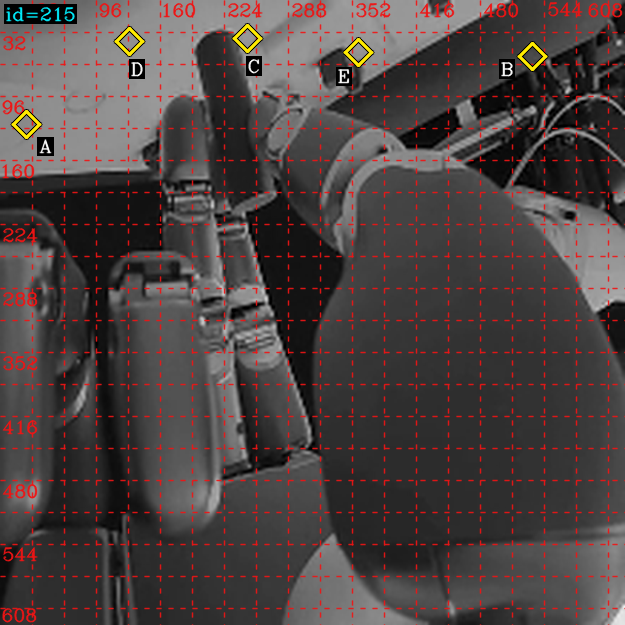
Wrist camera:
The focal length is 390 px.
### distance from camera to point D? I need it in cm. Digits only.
15.0

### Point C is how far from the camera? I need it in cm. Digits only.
19.2

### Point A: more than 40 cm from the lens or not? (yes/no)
No

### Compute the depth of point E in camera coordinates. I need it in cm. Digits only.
25.4

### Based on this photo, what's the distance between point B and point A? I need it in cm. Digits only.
64.8

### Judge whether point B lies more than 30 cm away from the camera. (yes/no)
Yes

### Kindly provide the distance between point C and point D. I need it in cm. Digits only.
7.0

